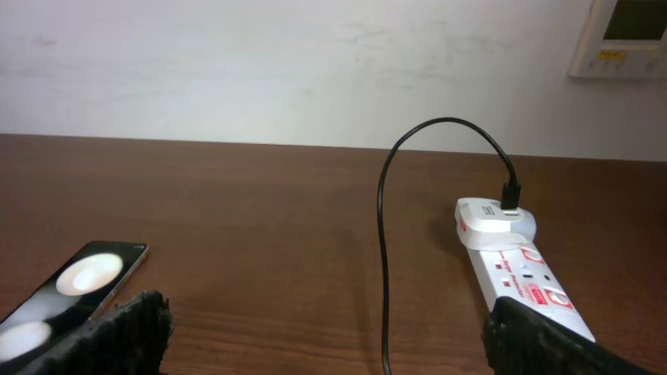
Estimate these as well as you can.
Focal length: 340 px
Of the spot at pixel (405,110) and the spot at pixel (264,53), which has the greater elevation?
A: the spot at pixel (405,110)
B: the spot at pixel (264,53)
B
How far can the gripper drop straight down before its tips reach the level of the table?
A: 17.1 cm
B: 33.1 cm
A
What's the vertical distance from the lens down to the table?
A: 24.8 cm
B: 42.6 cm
A
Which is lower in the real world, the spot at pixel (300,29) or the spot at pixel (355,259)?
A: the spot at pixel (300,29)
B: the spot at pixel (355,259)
B
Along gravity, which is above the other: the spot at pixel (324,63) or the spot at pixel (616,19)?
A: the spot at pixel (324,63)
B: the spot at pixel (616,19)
B
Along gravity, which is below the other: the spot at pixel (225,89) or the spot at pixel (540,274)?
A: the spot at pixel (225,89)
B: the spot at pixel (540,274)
B
